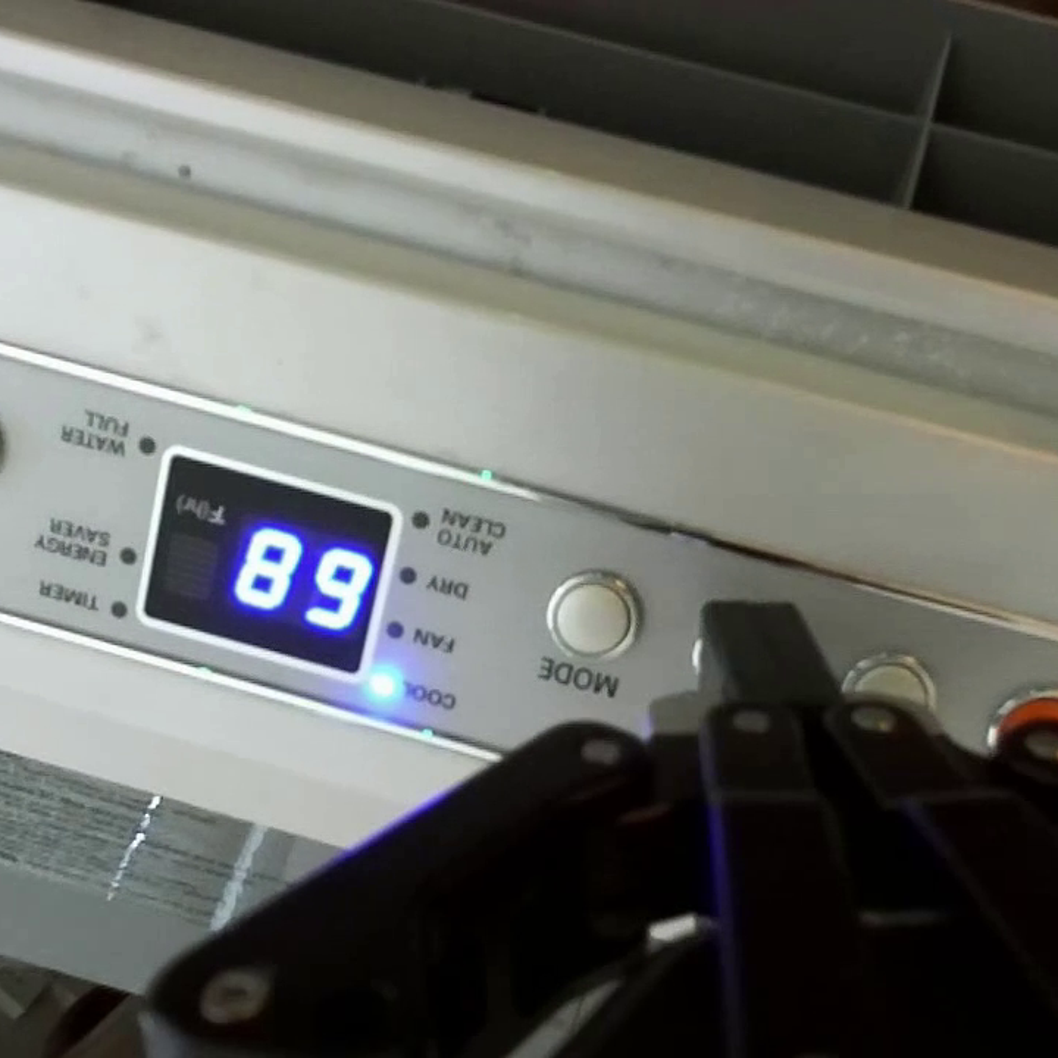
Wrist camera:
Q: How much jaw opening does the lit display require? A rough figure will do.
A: I'd estimate 4 cm.
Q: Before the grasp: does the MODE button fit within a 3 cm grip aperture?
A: yes
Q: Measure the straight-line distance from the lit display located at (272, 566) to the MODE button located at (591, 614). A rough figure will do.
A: It's about 6 cm.
